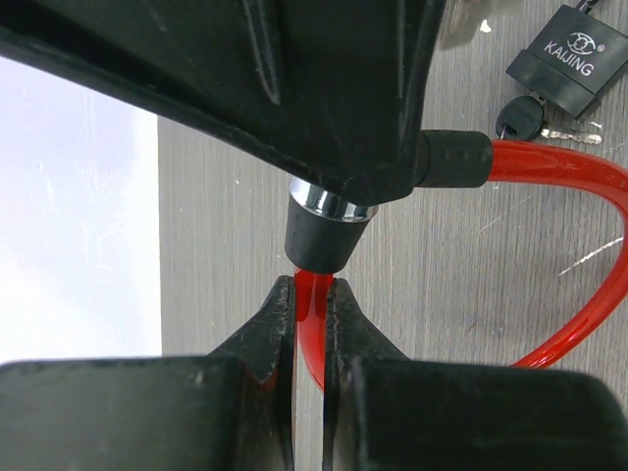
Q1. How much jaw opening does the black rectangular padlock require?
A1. It measures about 53 mm.

